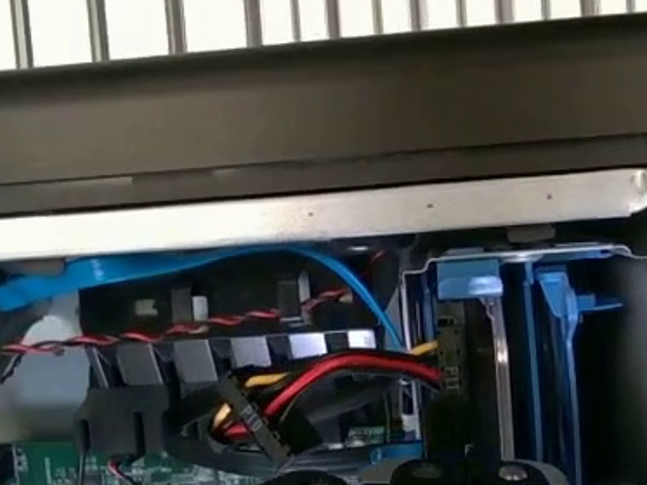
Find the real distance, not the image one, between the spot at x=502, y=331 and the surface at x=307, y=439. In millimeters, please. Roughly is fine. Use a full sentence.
From the spot at x=502, y=331 to the surface at x=307, y=439 it is 60 mm.
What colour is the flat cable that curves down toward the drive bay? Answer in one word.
Blue
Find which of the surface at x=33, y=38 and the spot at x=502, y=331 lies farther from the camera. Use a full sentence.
Between the surface at x=33, y=38 and the spot at x=502, y=331, the greater distance from the camera belongs to the surface at x=33, y=38.
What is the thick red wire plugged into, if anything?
It runs into a black connector in front of the blue drive bay.
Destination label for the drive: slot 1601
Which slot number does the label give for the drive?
Slot 1601
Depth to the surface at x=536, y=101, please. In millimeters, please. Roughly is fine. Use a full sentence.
The estimated depth of the surface at x=536, y=101 from the camera is 152 mm.
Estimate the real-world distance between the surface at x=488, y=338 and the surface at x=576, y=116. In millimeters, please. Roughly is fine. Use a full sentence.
The surface at x=576, y=116 lies at a distance from the surface at x=488, y=338 of about 62 mm.
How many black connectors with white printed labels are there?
There are two black connectors with white printed labels.
